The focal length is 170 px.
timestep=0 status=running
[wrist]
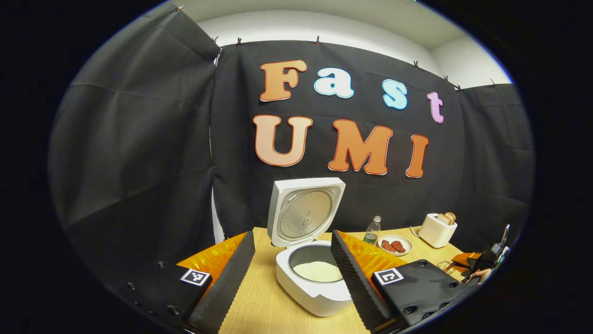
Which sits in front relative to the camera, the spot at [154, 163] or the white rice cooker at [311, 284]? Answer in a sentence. Of the spot at [154, 163] and the white rice cooker at [311, 284], the one in front from the camera's view is the white rice cooker at [311, 284].
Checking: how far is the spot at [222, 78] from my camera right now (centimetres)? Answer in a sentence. The distance from the camera to the spot at [222, 78] is 80.3 centimeters.
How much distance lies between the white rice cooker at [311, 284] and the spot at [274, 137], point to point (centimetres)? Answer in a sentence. distance from the white rice cooker at [311, 284] to the spot at [274, 137] is roughly 77.5 centimeters
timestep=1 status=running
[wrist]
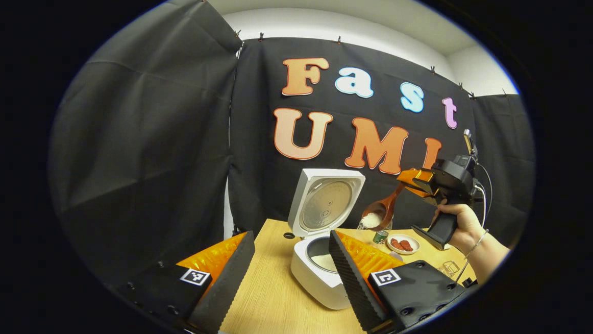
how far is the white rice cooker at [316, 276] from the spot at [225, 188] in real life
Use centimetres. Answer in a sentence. In the real scene, the spot at [225, 188] and the white rice cooker at [316, 276] are separated by 81.0 centimeters, point to point.
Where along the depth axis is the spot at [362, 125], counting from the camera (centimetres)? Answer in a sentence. The distance from the camera to the spot at [362, 125] is 81.7 centimeters.
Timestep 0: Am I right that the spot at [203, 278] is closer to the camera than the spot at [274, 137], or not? Yes
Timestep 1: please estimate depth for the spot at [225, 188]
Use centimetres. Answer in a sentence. The camera is separated from the spot at [225, 188] by 93.5 centimeters.
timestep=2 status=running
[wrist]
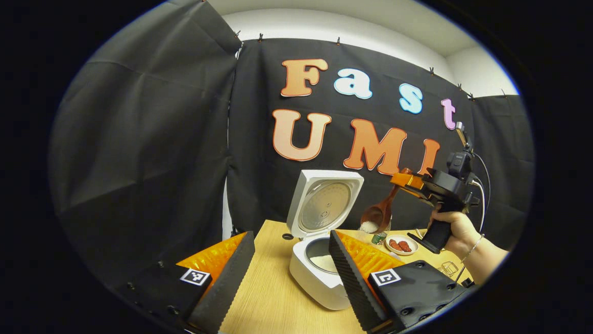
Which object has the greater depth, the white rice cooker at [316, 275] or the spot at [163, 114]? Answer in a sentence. In terms of distance to the camera, between the white rice cooker at [316, 275] and the spot at [163, 114] the larger belongs to the spot at [163, 114].
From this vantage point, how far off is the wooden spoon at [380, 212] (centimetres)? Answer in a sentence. The depth at the wooden spoon at [380, 212] is 35.9 centimeters.
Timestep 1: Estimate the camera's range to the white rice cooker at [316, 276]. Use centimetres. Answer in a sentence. From the lens, the white rice cooker at [316, 276] is about 31.5 centimeters away.
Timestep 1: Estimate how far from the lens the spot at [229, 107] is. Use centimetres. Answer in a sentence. The distance between the camera and the spot at [229, 107] comes out to 85.9 centimeters.
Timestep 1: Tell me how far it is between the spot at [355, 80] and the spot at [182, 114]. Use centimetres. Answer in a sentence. The distance of the spot at [355, 80] from the spot at [182, 114] is about 91.5 centimeters.
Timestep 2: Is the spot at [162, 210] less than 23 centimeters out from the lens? No
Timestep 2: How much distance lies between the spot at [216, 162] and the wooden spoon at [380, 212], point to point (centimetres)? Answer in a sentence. distance from the spot at [216, 162] to the wooden spoon at [380, 212] is roughly 81.6 centimeters
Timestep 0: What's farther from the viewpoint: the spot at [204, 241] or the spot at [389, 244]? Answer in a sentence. From the camera's viewpoint, the farther of the spot at [204, 241] and the spot at [389, 244] is the spot at [204, 241].
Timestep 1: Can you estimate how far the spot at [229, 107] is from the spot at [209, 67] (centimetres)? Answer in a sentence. The estimated distance from the spot at [229, 107] to the spot at [209, 67] is 32.1 centimeters.
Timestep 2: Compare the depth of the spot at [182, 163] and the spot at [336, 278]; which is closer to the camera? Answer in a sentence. Of the spot at [182, 163] and the spot at [336, 278], the lower depth value goes to the spot at [336, 278].
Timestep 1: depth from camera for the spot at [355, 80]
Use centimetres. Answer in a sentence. The spot at [355, 80] has a depth from the camera of 78.9 centimeters.
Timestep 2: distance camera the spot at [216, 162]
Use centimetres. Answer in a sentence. The distance from the camera to the spot at [216, 162] is 81.9 centimeters.
